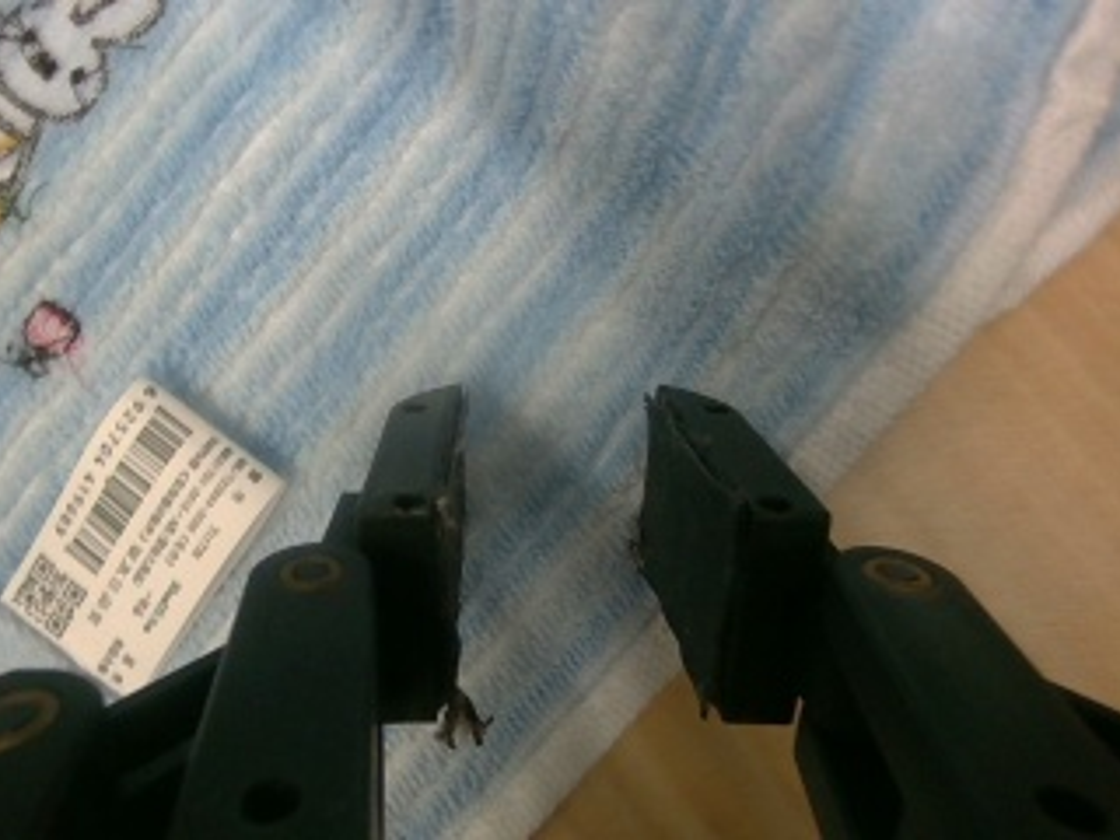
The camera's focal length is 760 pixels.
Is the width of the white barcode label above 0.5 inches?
yep
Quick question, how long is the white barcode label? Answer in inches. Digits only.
1.6
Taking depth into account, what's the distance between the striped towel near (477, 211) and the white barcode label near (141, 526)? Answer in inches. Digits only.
2.8
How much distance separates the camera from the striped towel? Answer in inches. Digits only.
4.6
